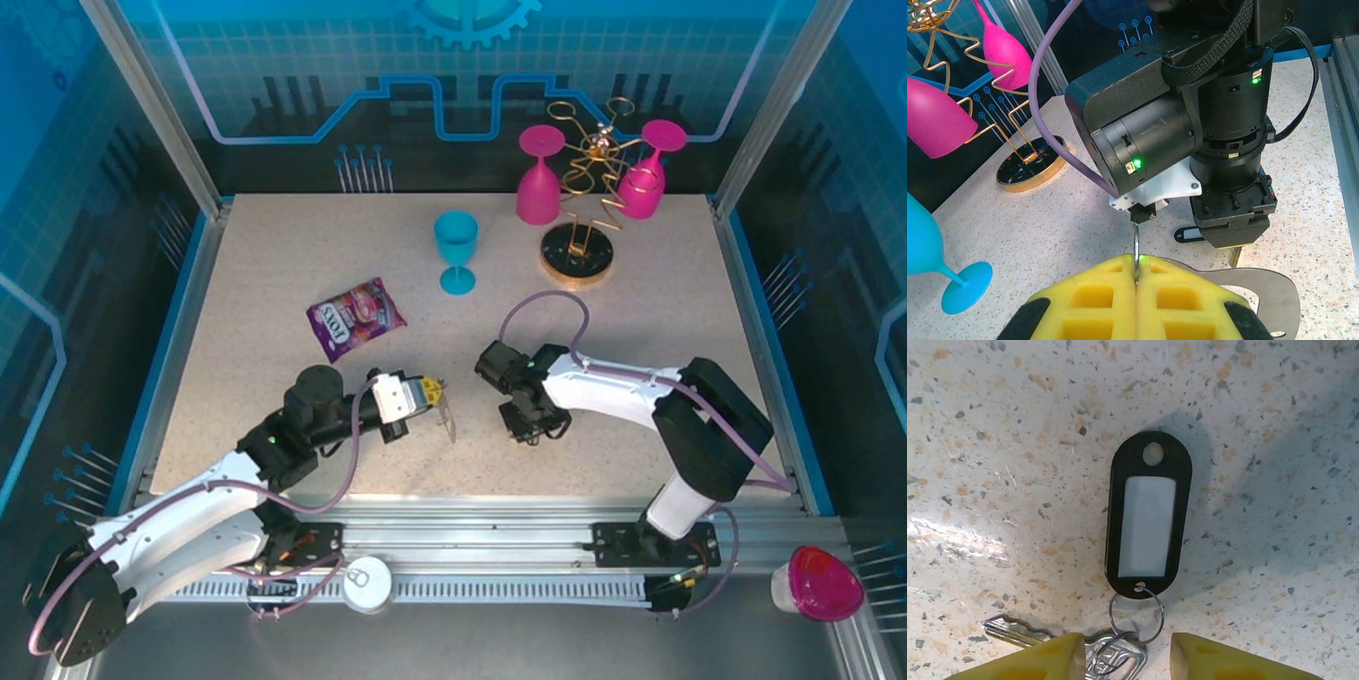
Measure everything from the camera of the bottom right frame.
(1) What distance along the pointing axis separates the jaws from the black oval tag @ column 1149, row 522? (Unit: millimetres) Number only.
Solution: 17
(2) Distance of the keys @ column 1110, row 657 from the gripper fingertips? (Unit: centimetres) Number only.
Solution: 1.9
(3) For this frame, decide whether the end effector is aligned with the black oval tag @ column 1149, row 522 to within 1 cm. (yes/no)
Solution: no
